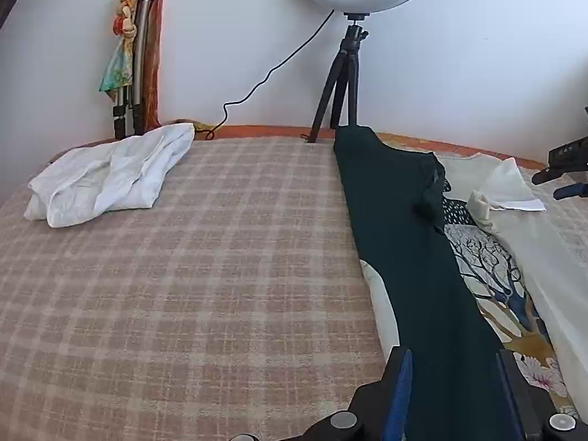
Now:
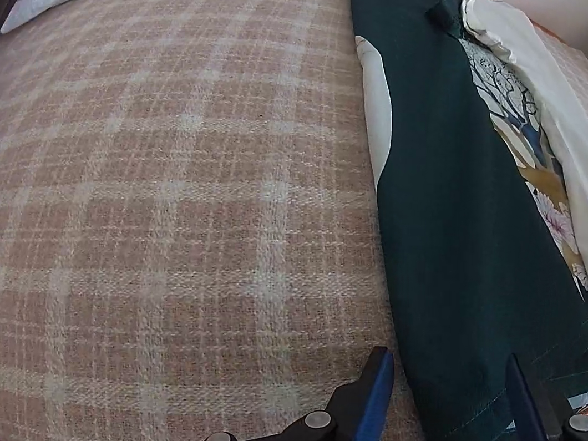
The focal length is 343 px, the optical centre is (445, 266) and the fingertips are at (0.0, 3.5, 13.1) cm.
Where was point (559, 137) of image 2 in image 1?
[541, 297]
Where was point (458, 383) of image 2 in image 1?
out of view
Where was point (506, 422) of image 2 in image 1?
out of view
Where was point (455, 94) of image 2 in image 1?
[445, 293]
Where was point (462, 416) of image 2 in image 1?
out of view
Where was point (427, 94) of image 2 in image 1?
[423, 301]
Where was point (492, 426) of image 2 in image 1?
out of view
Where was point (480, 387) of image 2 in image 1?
out of view
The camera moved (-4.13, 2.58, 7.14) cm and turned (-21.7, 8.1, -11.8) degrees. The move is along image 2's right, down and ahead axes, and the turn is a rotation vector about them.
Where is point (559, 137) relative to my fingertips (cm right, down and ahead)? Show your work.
Same point in image 1: (541, 297)
Lens distortion: too large to triangulate
Depth by eye ≈ 25.8 cm
Right of the camera ≈ 9.4 cm
Down from the camera ≈ -10.7 cm
From the fingertips = (right, down, depth) - fingertips = (9.4, -10.7, 25.8) - (0.0, 3.5, 13.1) = (9.4, -14.2, 12.7) cm
Is that point where the fingertips would close? no
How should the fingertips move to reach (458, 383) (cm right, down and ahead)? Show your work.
Same point in image 1: out of view, so can't triangulate
Depth by eye ≈ 12.4 cm
Right of the camera ≈ 0.5 cm
Down from the camera ≈ 4.4 cm
From the fingertips = (right, down, depth) - fingertips = (0.5, 4.4, 12.4) - (0.0, 3.5, 13.1) = (0.5, 0.9, -0.7) cm
Is that point where the fingertips would close? yes
